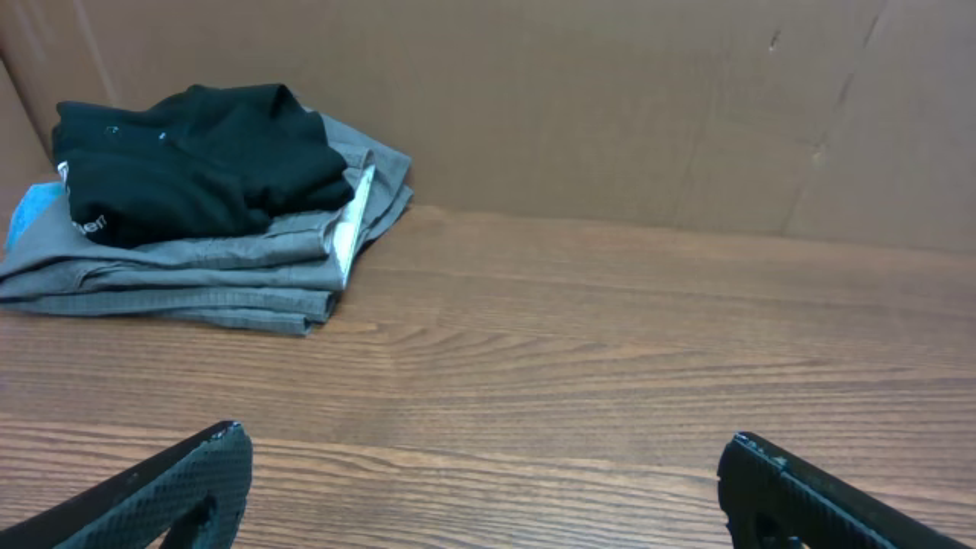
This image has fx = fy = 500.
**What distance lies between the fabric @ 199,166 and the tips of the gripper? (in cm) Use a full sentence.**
The fabric @ 199,166 is located 39.7 centimeters from the end effector's fingertips.

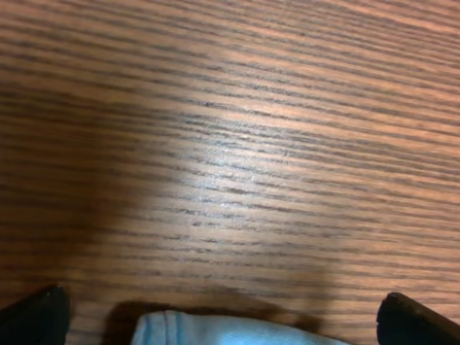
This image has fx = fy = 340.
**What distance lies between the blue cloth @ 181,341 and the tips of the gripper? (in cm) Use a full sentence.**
The blue cloth @ 181,341 is located 1.8 centimeters from the end effector's fingertips.

